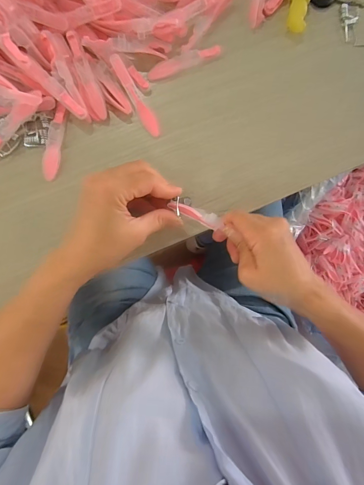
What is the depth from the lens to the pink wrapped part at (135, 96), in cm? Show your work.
Edges: (110, 55), (158, 136)
Real size across the view ≈ 9.3 cm
Apparent size = √((158 − 110)² + (136 − 55)²) = 94 px
Focal length ≈ 290 px
Distance = focal length × real size / apparent size = 290 × 9.3 / 94 = 28.7 cm
